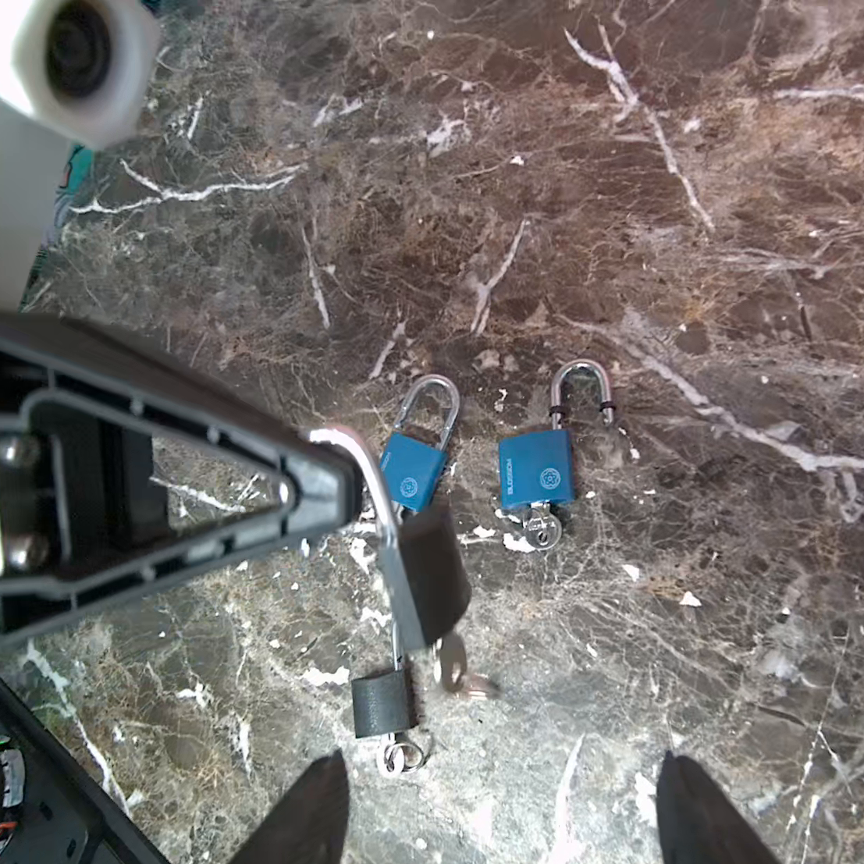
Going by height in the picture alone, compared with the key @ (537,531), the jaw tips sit lower.
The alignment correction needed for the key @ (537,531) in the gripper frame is 2.3 centimetres to the right and 5.1 centimetres down.
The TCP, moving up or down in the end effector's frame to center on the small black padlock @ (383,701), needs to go 12.7 centimetres down.
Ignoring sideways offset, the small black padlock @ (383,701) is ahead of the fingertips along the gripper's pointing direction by 13.4 centimetres.
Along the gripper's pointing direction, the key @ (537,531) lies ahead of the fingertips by 16.4 centimetres.
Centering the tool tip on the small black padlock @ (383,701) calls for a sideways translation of 5.6 centimetres to the left.
